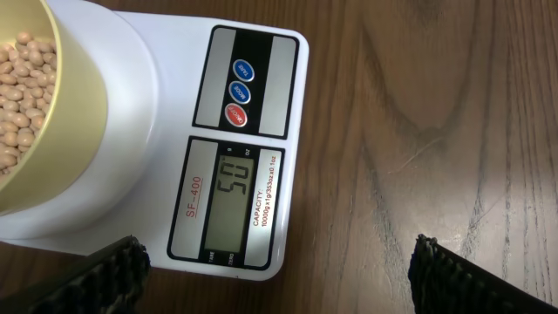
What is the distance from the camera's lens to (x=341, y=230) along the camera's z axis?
168 mm

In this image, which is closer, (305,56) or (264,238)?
(264,238)

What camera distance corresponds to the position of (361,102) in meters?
0.184

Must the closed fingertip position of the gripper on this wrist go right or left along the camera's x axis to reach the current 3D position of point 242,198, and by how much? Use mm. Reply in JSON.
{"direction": "left", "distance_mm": 20}

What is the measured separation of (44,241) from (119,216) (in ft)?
0.141

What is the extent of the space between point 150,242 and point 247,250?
5.2cm

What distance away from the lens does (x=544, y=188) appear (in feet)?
0.542

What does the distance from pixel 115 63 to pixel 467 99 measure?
8.46 inches

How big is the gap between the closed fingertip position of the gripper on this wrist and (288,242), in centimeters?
7.5

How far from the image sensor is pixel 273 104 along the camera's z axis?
17.0 cm

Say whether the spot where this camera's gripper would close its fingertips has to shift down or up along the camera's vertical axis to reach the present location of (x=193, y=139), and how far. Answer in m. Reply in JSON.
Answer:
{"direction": "up", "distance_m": 0.044}

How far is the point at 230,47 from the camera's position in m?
0.175

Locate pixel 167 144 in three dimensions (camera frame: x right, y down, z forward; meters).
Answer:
(-0.065, -0.007, 0.162)

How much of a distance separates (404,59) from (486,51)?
0.177 feet

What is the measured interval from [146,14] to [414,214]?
0.688ft

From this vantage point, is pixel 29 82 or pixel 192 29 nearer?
pixel 29 82

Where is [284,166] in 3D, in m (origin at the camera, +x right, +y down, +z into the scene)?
(0.002, 0.005, 0.163)

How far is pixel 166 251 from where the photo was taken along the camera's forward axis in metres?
0.150

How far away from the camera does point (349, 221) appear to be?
6.64 inches

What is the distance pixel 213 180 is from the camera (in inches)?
6.27

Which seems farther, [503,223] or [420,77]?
[420,77]

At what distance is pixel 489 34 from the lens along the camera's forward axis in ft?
0.617

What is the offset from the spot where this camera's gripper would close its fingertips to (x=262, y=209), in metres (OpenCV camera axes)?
(-0.009, -0.005, 0.062)

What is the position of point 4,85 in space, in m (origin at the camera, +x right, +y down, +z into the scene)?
(-0.144, -0.037, 0.146)

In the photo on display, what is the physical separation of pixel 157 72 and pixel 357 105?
0.410 feet
